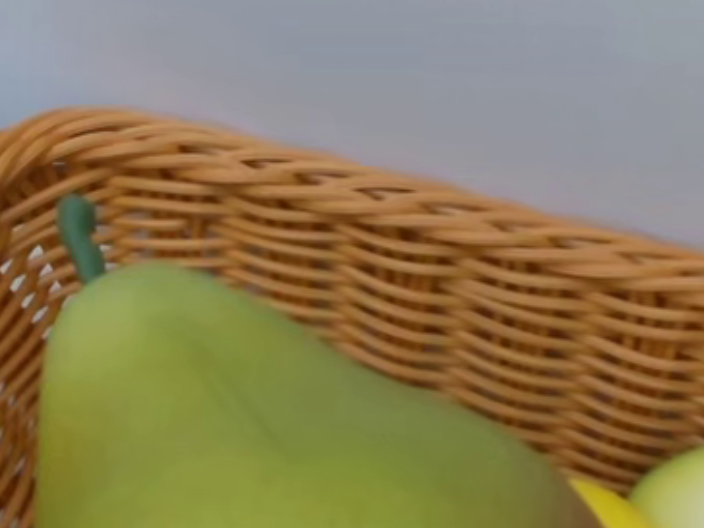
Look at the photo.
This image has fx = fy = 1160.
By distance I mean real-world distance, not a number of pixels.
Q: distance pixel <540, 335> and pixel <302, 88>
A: 6.9 centimeters
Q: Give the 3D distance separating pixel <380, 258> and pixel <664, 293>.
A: 5.5 centimeters
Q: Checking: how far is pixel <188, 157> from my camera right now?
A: 23.6 centimeters
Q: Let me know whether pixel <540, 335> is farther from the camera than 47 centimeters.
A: No
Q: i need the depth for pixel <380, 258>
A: 23.8 centimeters
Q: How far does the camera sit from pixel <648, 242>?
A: 23.0 centimeters
